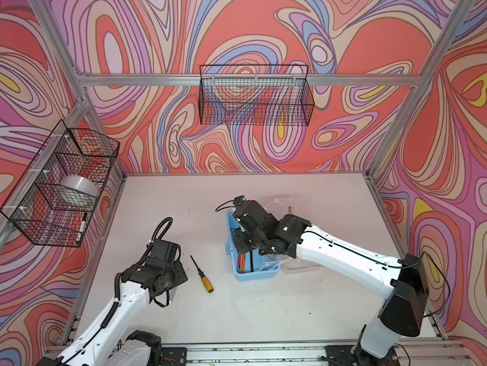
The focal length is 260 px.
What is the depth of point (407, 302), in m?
0.41
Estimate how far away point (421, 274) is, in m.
0.45
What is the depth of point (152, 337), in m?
0.67
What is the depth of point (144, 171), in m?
1.27
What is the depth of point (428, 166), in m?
0.91
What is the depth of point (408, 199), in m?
1.01
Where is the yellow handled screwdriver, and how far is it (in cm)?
(208, 286), 88.1 cm
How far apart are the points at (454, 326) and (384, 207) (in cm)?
51.2
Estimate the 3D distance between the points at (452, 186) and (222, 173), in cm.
87.0
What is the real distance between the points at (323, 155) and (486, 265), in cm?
69.5
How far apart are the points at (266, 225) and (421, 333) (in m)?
0.33
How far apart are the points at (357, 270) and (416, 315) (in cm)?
10.7
